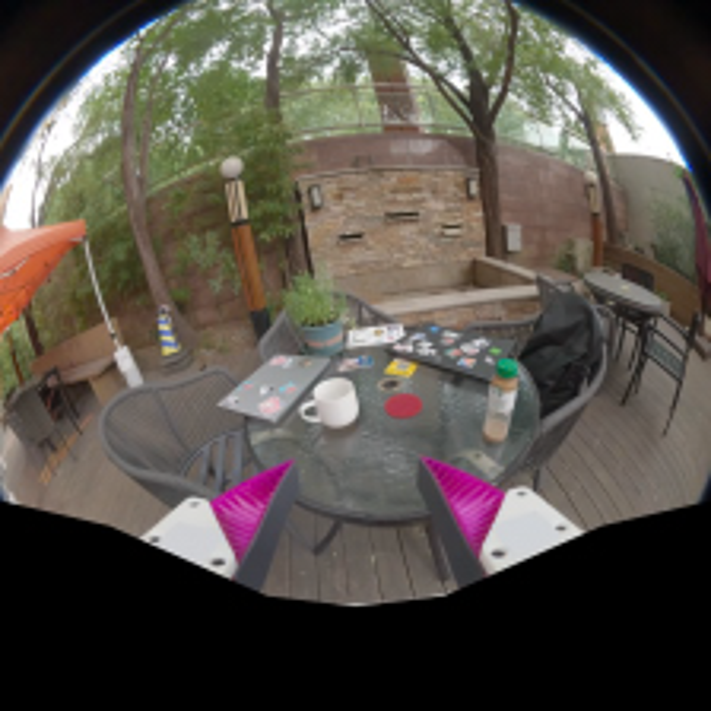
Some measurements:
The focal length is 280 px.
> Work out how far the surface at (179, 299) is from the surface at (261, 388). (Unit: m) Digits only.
3.53
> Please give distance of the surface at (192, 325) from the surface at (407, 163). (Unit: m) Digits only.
3.87
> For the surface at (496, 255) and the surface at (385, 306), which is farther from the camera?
surface at (496, 255)
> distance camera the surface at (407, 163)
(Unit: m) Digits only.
3.13
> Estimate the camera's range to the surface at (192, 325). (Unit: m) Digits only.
3.59
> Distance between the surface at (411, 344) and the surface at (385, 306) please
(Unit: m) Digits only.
1.37
